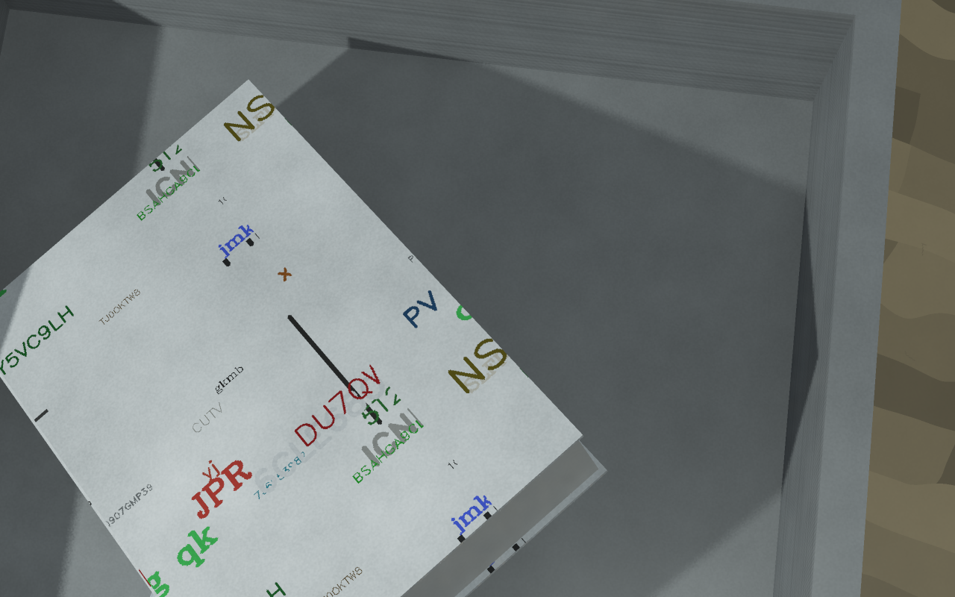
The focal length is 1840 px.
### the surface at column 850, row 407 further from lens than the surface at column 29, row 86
no

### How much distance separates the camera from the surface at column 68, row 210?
60.7 cm

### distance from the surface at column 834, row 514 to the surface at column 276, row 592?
15.5 cm

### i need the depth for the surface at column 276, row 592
49.7 cm

